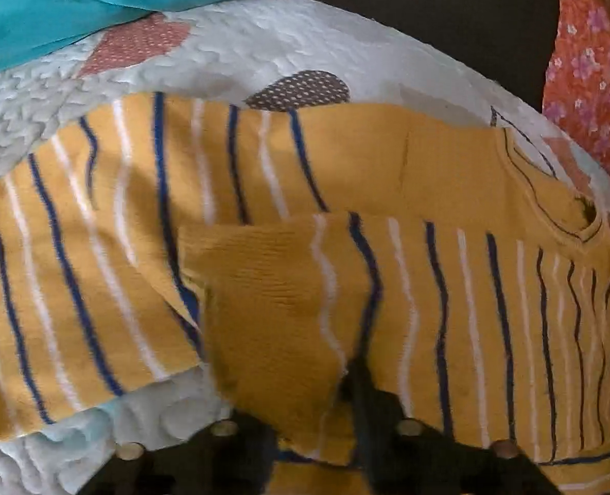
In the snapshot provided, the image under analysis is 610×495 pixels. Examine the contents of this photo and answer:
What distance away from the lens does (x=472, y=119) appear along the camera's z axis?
0.231 meters

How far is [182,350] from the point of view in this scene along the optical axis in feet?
0.380

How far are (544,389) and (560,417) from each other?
1.00 inches

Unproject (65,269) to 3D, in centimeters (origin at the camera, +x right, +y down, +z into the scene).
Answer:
(-11.2, 0.7, 11.7)

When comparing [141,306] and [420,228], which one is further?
[420,228]

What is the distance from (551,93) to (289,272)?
41.5 centimetres

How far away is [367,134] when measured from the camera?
0.567 ft

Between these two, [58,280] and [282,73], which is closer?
[58,280]

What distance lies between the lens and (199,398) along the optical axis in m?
0.115

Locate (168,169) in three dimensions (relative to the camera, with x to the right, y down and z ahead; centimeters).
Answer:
(-6.2, -3.7, 13.2)

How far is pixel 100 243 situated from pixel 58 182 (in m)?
0.049

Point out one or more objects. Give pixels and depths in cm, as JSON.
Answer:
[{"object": "sweater", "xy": [449, 180], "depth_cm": 17.4}]

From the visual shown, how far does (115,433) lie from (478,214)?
0.221 metres

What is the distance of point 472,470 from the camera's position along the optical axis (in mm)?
54

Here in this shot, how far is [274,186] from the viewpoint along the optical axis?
6.06 inches

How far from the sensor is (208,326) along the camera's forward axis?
107 mm

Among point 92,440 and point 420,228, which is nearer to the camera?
point 92,440

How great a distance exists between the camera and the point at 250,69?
0.648ft
